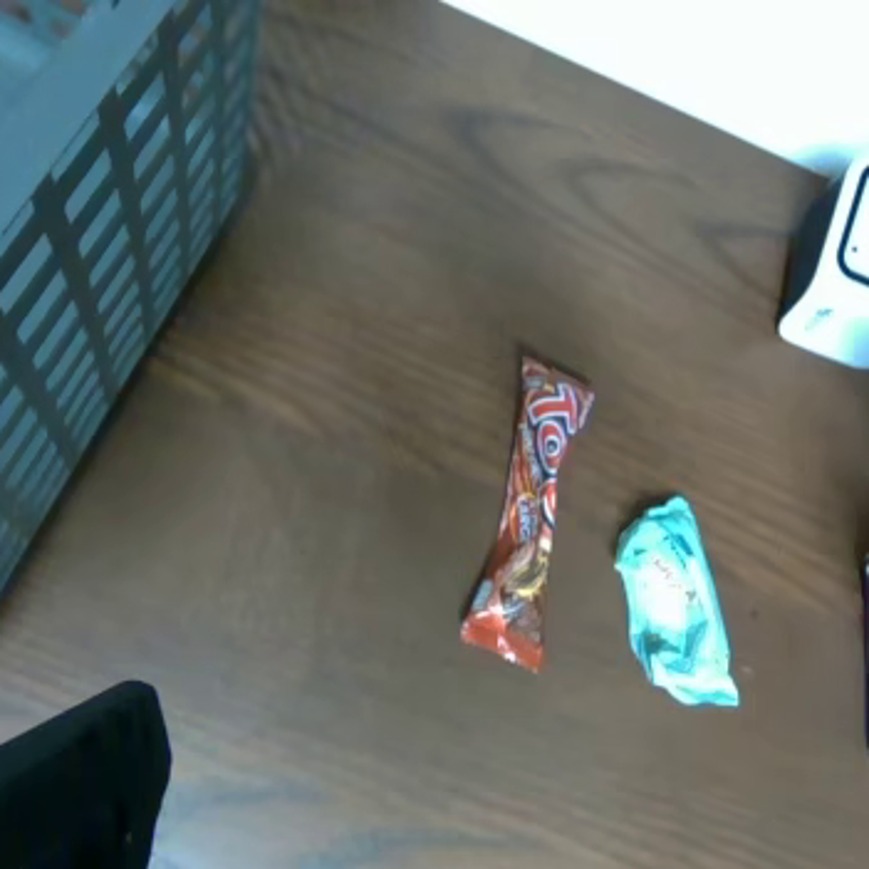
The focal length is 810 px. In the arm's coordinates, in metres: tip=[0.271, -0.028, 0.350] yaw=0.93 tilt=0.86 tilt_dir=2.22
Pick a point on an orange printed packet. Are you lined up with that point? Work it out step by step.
Orange printed packet: pixel (501, 627)
Where the gripper would land, going straight down: (324, 739)
Gap right in the picture ≈ 0.087 m
Gap up in the picture ≈ 0.060 m
Picture right, in the arm's axes = (cos(yaw), sin(yaw)) = (cos(0.93), sin(0.93)) = (0.598, 0.802)
Picture up, in the arm's axes = (-sin(yaw), cos(yaw)) = (-0.802, 0.598)
Move = gap right * picture right + gap up * picture up = 0.087 * (0.598, 0.802) + 0.060 * (-0.802, 0.598) = (0.004, 0.106) m
New position = tip + move = (0.271, -0.028) + (0.004, 0.106) = (0.275, 0.078) m
Distance to move = sqrt(0.004^2 + 0.106^2) = 0.106 m
Lined up (within 0.02 m)? 0.106 >= 0.02, so no
